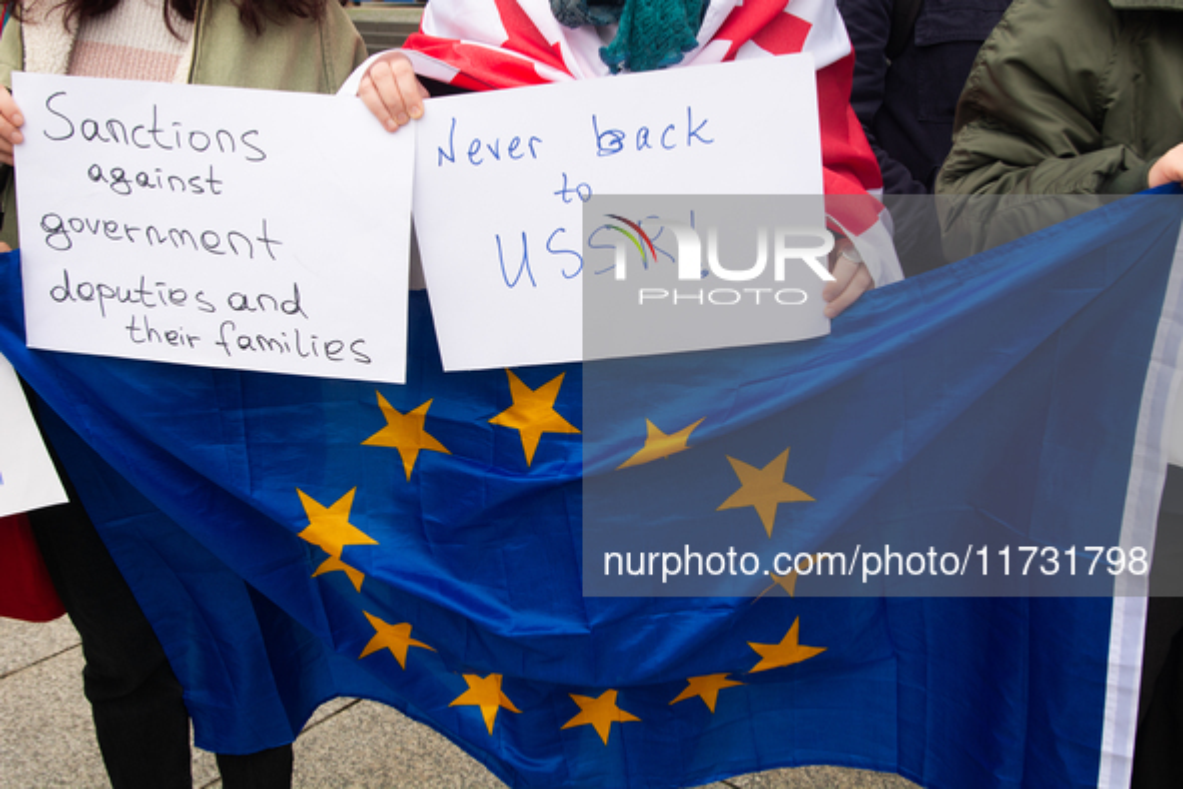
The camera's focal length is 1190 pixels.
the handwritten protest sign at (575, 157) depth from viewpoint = 122 cm
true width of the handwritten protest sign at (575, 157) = 44 cm
